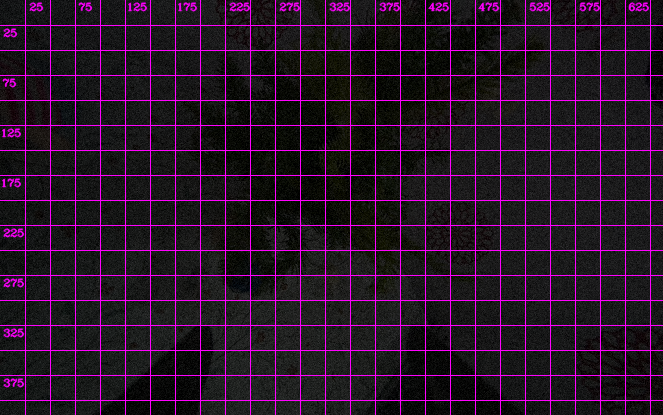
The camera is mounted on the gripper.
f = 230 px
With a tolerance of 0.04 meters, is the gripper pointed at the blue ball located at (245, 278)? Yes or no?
No.
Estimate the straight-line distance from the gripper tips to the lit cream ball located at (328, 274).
Around 0.386 meters, I'd say.
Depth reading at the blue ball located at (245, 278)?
Depth: 0.196 meters.
